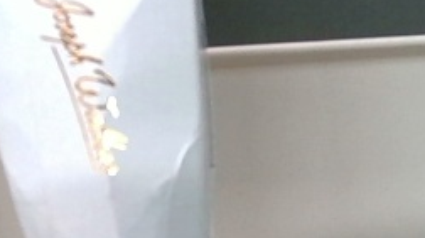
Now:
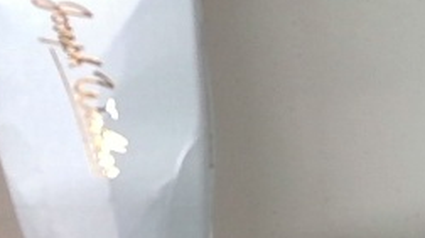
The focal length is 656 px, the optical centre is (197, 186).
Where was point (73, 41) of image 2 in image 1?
moved
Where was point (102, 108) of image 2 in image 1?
moved
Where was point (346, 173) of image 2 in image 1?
out of view
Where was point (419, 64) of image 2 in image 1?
[334, 157]
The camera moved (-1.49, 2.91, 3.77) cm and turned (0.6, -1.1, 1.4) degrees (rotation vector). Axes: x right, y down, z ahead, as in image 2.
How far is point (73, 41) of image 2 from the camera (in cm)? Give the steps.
Match in image 1: it moved, so can't triangulate
Depth ~ 10.3 cm
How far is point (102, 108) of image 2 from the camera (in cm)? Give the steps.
Match in image 1: it moved, so can't triangulate
Depth ~ 10.4 cm
